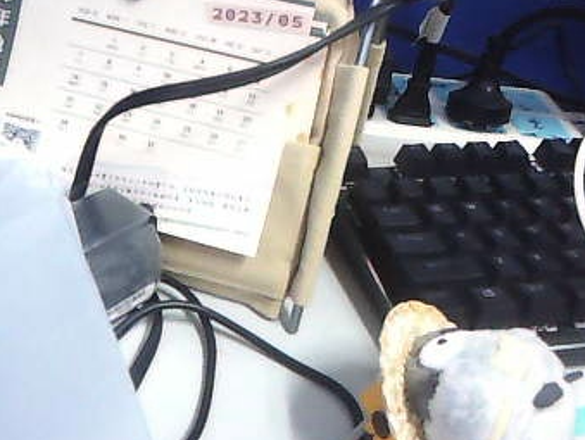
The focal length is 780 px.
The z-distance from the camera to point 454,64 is 54.3 cm.
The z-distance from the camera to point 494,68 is 48.3 cm.
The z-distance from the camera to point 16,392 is 23.3 cm.
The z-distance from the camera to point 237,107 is 34.2 cm.
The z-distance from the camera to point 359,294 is 38.8 cm.
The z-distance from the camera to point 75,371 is 24.2 cm.
